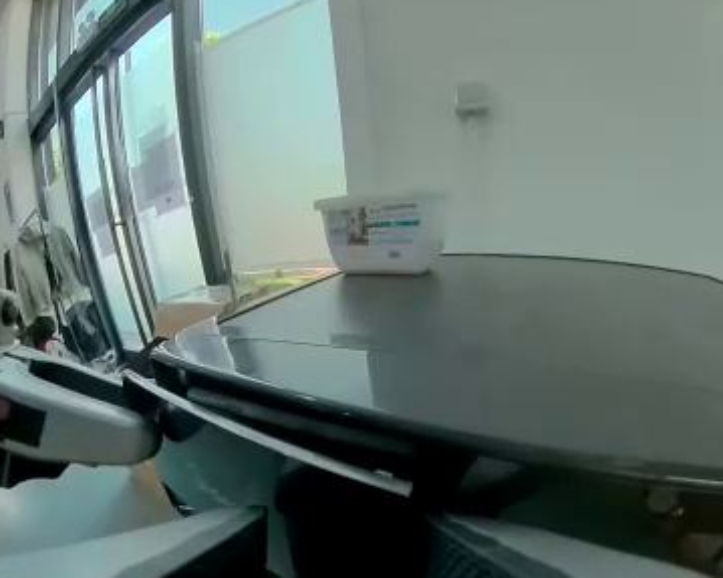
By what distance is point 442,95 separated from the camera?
78.9 centimetres

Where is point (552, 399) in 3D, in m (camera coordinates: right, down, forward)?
(0.069, 0.036, 0.094)

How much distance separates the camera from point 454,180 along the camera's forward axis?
83.2 cm

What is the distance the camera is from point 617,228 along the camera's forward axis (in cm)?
69.0

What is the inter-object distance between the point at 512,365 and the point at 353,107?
93.8 centimetres

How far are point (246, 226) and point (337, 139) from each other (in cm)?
60.9

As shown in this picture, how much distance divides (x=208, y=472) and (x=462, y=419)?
10.4 centimetres

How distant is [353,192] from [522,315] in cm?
82.5

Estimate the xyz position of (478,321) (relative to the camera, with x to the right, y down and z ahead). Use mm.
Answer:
(62, 15, 155)

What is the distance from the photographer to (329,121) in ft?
3.938

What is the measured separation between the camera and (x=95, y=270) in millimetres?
2122

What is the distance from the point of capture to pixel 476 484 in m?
0.076

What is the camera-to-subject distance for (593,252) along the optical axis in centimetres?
72.7

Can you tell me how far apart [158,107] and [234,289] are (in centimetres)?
146.4

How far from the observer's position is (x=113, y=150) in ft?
5.566

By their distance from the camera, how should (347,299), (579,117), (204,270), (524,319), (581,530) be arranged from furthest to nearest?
(204,270)
(579,117)
(347,299)
(524,319)
(581,530)

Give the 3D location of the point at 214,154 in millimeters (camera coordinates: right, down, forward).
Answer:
(-728, -715, 1455)

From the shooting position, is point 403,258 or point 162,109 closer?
point 403,258

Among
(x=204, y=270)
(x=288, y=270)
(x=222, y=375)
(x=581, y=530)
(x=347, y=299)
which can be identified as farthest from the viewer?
(x=204, y=270)

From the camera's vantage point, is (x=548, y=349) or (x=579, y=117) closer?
(x=548, y=349)

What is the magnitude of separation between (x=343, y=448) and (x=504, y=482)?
54 millimetres

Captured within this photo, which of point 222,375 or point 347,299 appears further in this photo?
point 347,299

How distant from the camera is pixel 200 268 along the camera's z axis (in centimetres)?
167.2
